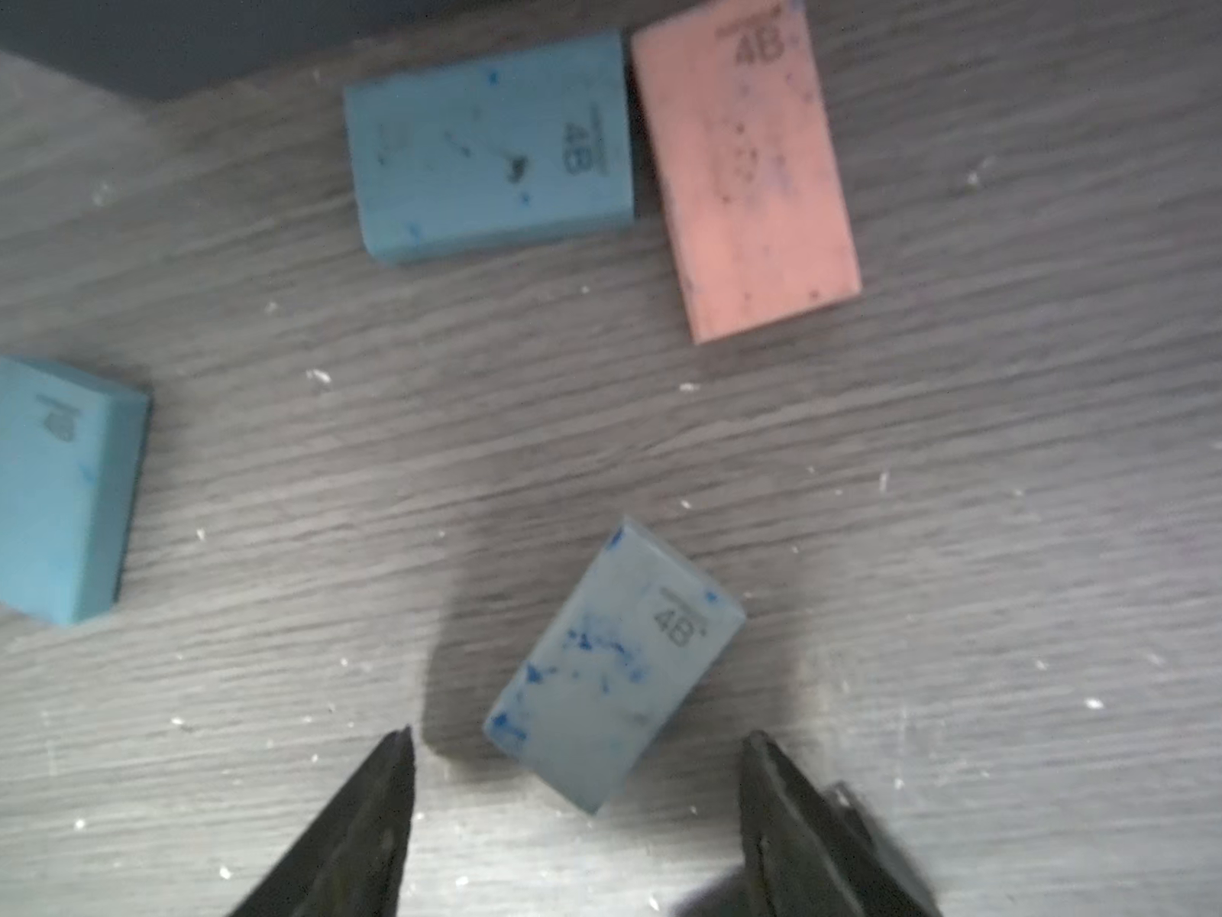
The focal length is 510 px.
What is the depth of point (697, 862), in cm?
9.8
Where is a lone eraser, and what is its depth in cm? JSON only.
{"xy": [55, 493], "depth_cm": 9.3}
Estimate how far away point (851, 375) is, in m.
0.086
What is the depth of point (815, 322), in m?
0.085
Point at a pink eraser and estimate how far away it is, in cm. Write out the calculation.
Pixel: (745, 166)
Edges: (659, 182), (832, 143)
Apparent size = √((832 − 659)² + (182 − 143)²) = 177 px
True size ≈ 2.5 cm
Distance = focal length × true size / apparent size = 510 × 2.5 / 177 = 7.2 cm
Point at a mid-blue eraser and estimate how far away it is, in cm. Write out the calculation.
Pixel: (492, 150)
Edges: (352, 171), (629, 126)
Apparent size = √((629 − 352)² + (171 − 126)²) = 281 px
True size ≈ 4.3 cm
Distance = focal length × true size / apparent size = 510 × 4.3 / 281 = 7.8 cm
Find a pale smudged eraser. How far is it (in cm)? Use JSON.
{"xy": [610, 667], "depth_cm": 8.7}
